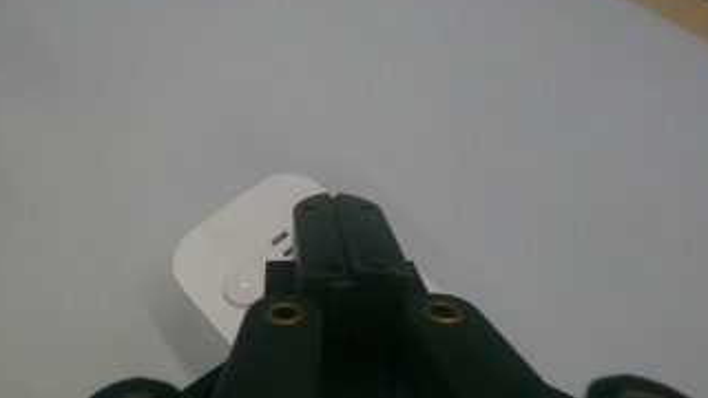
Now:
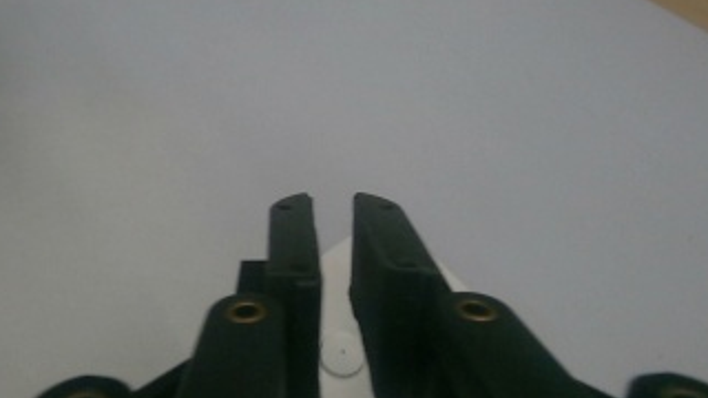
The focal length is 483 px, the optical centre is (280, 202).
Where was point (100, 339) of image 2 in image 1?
[32, 297]
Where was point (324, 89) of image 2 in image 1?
[249, 61]
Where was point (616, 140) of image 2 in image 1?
[524, 92]
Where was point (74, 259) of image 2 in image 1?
[7, 228]
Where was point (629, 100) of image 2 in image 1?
[538, 56]
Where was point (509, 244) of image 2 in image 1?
[420, 190]
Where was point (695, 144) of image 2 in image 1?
[596, 92]
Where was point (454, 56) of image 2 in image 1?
[375, 24]
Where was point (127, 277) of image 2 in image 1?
[58, 241]
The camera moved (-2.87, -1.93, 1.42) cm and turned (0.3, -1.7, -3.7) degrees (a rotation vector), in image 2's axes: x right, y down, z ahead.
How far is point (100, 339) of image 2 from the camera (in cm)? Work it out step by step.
Same point in image 1: (32, 297)
Lens distortion: small
Corrected for the turn = (32, 297) rotated by (-0.3, 1.7, 3.7) degrees = (44, 283)
Parallax in x = 44 - 100 = -56 px
Pixels from centre = 44 - 280 = -236 px
Depth = (focal length · move right - pixels from centre · move ahead) / parallax = (483 · (-2.87) - (-236) · 1.42) / (-56) = (-1386.21 - (-335.12)) / (-56) = -1051.09 / (-56) = 18.8 cm
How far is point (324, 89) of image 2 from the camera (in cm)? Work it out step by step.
Same point in image 1: (249, 61)
Lens distortion: small
Corrected for the turn = (249, 61) rotated by (-0.3, 1.7, 3.7) degrees = (272, 63)
Parallax in x = 272 - 324 = -52 px
Pixels from centre = 272 - 280 = -8 px
Depth = (focal length · move right - pixels from centre · move ahead) / parallax = (483 · (-2.87) - (-8) · 1.42) / (-52) = (-1386.21 - (-11.36)) / (-52) = -1374.85 / (-52) = 26.4 cm
